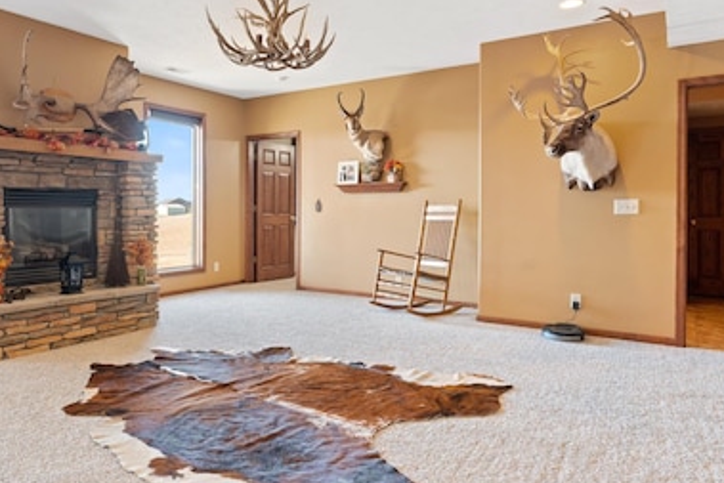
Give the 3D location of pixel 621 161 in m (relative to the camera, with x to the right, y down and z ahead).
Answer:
(2.06, -0.65, 4.92)

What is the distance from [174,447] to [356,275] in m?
4.66

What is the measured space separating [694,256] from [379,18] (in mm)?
5693

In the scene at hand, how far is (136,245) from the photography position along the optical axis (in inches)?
193

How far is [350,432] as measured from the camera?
267 cm

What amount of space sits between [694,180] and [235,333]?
644 centimetres

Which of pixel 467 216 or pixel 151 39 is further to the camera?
pixel 467 216

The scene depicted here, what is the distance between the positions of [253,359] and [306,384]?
667 millimetres

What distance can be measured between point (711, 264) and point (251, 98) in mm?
6320

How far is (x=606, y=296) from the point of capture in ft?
16.5

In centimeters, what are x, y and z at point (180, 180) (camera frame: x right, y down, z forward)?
(-232, -78, 699)

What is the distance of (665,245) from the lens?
4812 millimetres

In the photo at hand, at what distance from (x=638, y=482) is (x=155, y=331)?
3690 mm

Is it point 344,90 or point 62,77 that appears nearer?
point 62,77

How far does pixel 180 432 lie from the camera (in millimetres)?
2581

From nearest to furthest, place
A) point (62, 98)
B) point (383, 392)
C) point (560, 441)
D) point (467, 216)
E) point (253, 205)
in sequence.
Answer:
1. point (560, 441)
2. point (383, 392)
3. point (62, 98)
4. point (467, 216)
5. point (253, 205)

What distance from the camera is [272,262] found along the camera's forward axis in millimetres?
8004

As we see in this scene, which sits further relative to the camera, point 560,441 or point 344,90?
point 344,90

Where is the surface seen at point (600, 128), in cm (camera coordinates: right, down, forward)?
(190, -92, 490)

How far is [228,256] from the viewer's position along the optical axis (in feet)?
24.6

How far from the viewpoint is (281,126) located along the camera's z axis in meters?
7.41

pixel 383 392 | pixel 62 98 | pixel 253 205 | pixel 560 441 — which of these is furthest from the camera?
pixel 253 205

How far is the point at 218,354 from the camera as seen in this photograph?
13.2ft
